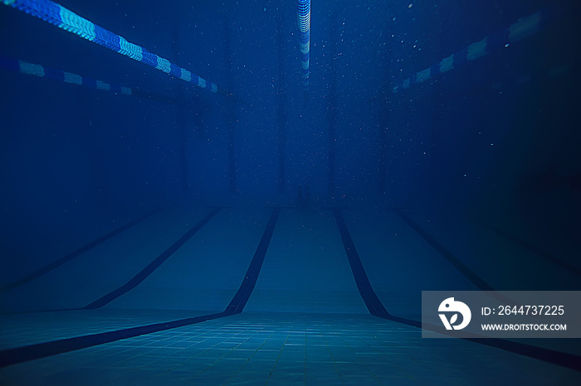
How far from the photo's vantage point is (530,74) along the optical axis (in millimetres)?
8367

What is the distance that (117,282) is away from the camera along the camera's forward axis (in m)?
5.89

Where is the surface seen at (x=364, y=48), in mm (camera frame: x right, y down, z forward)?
(2744, -5349, 10422)

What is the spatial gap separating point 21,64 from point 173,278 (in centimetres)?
674

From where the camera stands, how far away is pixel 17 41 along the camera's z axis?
24.0 ft

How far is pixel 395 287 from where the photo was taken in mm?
5801

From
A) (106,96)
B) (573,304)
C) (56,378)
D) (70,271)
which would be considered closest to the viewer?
(56,378)

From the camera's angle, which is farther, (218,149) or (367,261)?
(218,149)

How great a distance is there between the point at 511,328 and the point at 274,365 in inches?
140

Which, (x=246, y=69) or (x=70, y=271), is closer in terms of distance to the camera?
(x=70, y=271)

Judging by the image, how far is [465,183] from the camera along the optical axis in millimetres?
10211

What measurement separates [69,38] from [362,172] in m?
10.2

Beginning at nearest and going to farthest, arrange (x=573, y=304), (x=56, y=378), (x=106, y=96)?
(x=56, y=378)
(x=573, y=304)
(x=106, y=96)

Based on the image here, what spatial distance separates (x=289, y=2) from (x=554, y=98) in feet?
28.2

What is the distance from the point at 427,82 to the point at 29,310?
39.3 feet

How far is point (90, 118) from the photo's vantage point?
962 cm

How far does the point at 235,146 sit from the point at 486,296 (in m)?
9.08

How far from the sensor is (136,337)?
227 cm

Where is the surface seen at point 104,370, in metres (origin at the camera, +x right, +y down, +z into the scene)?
(-0.95, 0.91, 1.44)

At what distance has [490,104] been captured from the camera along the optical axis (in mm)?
9570

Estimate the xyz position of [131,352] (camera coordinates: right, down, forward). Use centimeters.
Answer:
(-102, 102, 181)

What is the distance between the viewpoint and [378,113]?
10.8 meters

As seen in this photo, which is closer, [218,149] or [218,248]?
[218,248]
